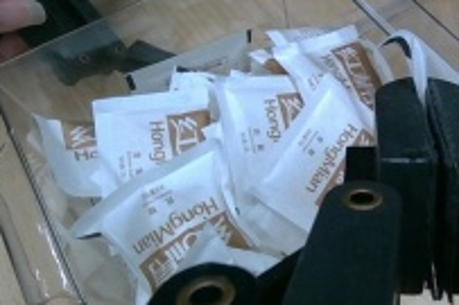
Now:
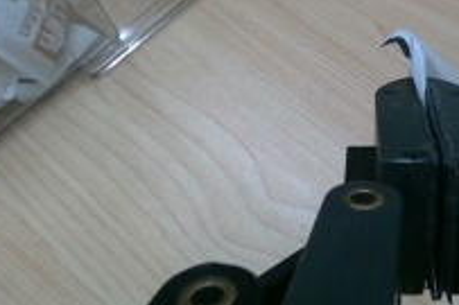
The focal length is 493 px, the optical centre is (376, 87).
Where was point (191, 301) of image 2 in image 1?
on the gripper
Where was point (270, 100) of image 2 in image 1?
out of view
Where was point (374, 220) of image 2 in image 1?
on the gripper
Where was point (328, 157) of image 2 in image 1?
out of view
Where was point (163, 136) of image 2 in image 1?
out of view
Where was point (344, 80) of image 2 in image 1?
out of view
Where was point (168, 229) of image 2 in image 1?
out of view
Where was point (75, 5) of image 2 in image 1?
out of view
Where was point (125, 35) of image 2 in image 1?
out of view
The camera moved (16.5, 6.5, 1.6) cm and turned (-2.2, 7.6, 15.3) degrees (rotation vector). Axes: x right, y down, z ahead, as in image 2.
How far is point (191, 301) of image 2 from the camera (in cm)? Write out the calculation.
Same point in image 1: it moves with the camera, so can't triangulate
Depth ≈ 5.6 cm
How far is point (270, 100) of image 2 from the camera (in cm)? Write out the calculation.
Same point in image 1: out of view, so can't triangulate
Depth ≈ 24.7 cm
